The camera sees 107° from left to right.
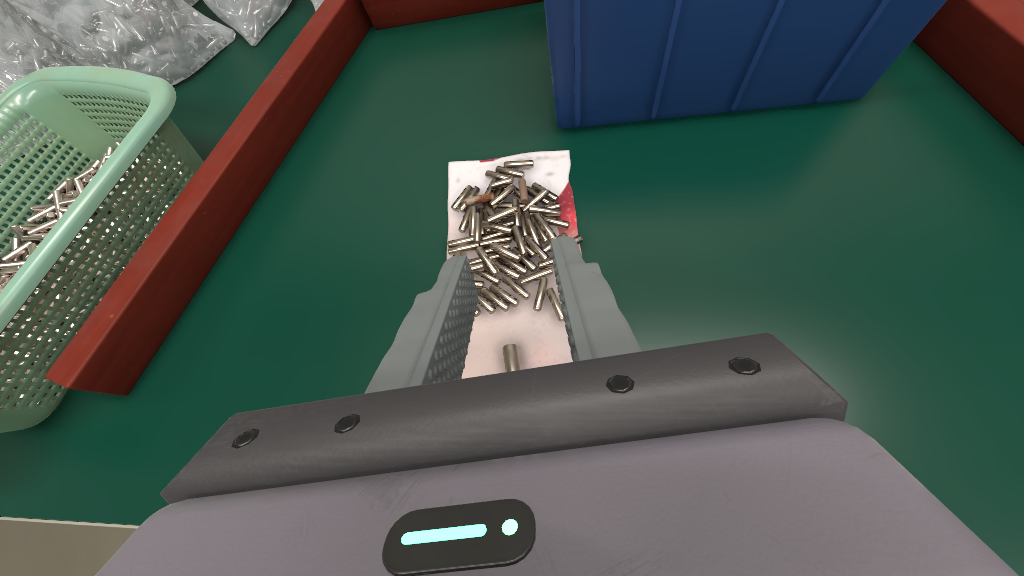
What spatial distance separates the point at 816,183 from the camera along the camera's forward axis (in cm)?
26.9

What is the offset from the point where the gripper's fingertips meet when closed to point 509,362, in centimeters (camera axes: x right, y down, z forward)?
(-0.2, 5.6, 5.8)

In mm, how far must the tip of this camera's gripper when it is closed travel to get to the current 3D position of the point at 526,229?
105

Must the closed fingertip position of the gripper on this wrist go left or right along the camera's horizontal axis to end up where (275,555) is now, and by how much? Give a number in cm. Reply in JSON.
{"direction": "left", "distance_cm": 3.1}

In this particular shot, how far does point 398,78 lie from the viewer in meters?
0.38

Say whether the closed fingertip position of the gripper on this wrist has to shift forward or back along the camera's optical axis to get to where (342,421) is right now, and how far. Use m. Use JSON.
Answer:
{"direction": "back", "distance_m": 0.113}

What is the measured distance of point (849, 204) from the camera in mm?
260

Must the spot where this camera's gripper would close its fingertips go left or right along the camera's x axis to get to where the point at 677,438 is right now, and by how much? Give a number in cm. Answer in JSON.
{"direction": "right", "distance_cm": 2.3}

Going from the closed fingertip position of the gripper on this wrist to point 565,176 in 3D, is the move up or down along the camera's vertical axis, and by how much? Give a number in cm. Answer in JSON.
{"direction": "up", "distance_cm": 7.9}

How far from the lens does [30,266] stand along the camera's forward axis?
0.25 m

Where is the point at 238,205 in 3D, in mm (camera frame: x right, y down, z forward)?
(-234, -71, 331)

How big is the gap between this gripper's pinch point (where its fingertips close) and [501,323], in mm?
86

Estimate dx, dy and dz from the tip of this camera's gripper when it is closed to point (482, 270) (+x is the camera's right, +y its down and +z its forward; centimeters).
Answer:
(-2.1, -0.4, 8.8)

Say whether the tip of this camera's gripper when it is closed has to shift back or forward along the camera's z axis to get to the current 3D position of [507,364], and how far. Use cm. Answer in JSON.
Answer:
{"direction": "forward", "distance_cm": 5.8}

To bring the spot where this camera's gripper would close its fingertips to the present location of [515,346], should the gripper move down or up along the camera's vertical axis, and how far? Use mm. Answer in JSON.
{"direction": "down", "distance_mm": 46}

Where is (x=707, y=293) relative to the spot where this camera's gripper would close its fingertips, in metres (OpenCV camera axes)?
(0.126, 0.012, 0.066)

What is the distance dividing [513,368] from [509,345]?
0.01 metres

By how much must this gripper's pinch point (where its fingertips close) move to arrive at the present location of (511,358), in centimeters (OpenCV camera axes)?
(-0.1, 5.3, 5.9)

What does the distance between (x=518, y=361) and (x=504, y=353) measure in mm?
10
